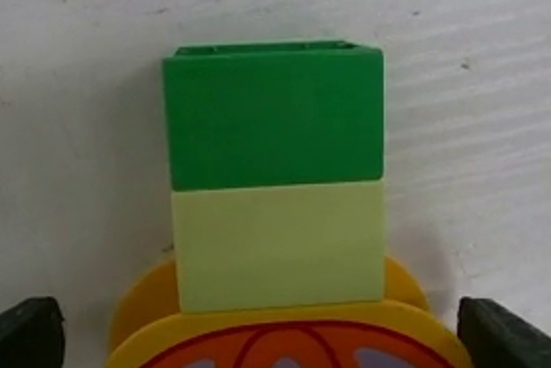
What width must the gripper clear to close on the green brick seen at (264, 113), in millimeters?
20 mm
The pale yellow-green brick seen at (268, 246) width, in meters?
0.018 m
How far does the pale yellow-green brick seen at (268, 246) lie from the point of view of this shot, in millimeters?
121 mm
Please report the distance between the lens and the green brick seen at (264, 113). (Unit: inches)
4.6 in
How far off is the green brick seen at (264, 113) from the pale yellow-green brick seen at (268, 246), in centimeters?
2.0 cm
